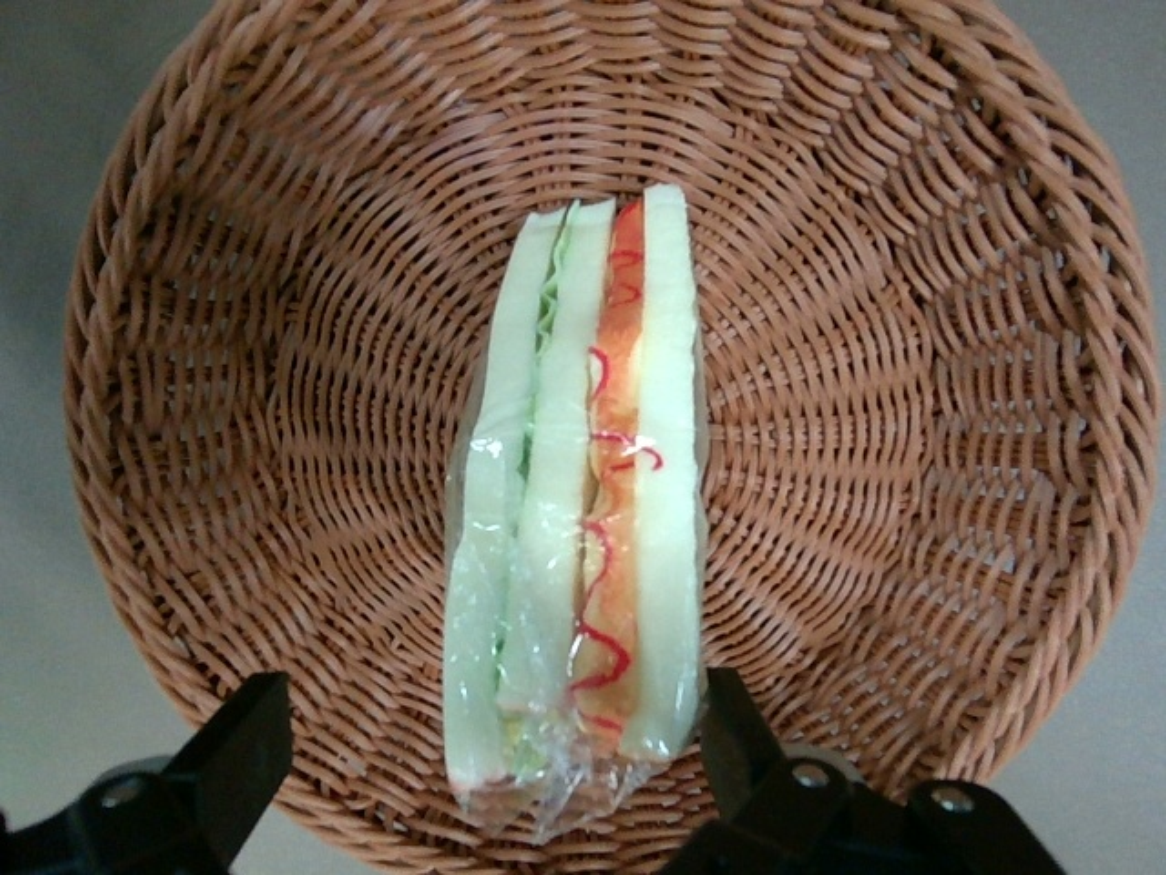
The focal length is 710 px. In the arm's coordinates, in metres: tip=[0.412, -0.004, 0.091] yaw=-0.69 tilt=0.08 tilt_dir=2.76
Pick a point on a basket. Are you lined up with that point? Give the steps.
Basket: at (933, 381)
Going straight down, the gripper lands at: (535, 673)
Offset right in the picture ~ 0.115 m
Offset up in the picture ~ 0.059 m
Picture right, in the arm's axes = (cos(yaw), sin(yaw)) = (cos(-0.69), sin(-0.69)) = (0.771, -0.637)
Picture up, in the arm's axes = (-sin(yaw), cos(yaw)) = (0.637, 0.771)
Move = offset right * picture right + offset up * picture up = 0.115 * (0.771, -0.637) + 0.059 * (0.637, 0.771) = (0.126, -0.028) m
Target = tip + move = (0.412, -0.004) + (0.126, -0.028) = (0.538, -0.032) m
Distance to move = sqrt(0.126**2 + (-0.028)**2) = 0.129 m
Lined up (within 0.02 m)? 0.129 >= 0.02, so no
